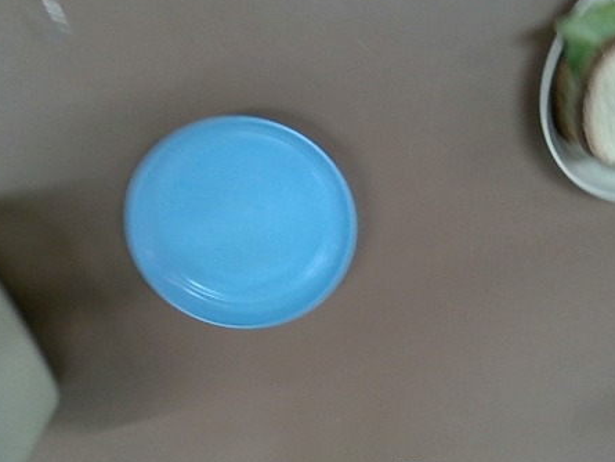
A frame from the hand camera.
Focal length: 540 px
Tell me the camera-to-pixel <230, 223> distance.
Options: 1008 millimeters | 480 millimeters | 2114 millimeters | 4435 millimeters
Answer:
480 millimeters
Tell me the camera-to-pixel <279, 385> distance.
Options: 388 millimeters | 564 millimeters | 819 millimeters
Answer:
564 millimeters
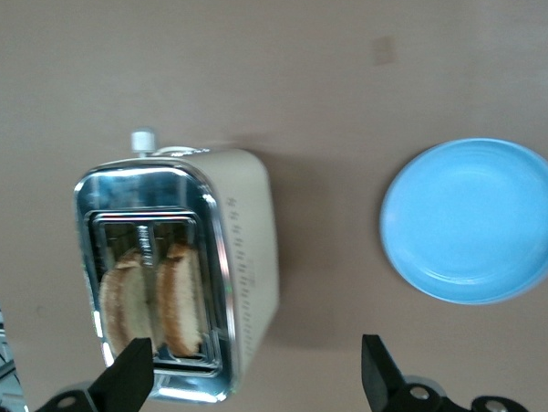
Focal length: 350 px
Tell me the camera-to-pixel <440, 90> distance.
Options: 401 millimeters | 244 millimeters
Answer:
401 millimeters
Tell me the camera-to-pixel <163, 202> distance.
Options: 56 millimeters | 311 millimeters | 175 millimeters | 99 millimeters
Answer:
311 millimeters
